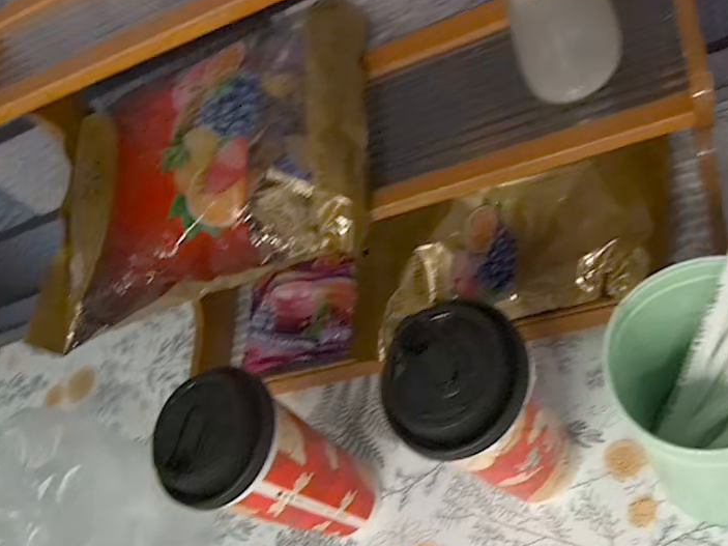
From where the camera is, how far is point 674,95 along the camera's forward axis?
0.41 metres

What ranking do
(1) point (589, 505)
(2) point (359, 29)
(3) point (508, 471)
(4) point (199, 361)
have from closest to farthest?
1. (3) point (508, 471)
2. (1) point (589, 505)
3. (2) point (359, 29)
4. (4) point (199, 361)

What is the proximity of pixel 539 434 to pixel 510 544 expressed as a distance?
12.7 cm

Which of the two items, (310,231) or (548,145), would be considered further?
(310,231)

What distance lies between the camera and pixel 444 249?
57.3 centimetres

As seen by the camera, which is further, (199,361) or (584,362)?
(199,361)

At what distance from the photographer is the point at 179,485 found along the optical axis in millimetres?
438

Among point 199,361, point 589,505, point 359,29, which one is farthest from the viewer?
point 199,361

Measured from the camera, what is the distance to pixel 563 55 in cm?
43.2

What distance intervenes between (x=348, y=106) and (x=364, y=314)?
16.5cm

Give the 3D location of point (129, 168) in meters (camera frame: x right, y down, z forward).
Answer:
(-0.161, -0.065, 0.547)

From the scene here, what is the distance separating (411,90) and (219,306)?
315mm

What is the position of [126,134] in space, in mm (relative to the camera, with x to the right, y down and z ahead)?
(-168, -90, 569)

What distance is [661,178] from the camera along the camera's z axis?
1.745 feet

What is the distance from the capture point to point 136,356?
2.618 feet

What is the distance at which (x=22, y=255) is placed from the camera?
0.85 m

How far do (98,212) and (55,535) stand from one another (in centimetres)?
36.4

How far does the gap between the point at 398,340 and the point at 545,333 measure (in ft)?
0.61

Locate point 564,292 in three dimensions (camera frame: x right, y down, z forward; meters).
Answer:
(0.153, 0.014, 0.508)

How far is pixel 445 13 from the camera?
1.884 feet

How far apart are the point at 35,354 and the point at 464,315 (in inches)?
26.49

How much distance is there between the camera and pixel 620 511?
1.509 feet

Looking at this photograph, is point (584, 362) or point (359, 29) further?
point (359, 29)
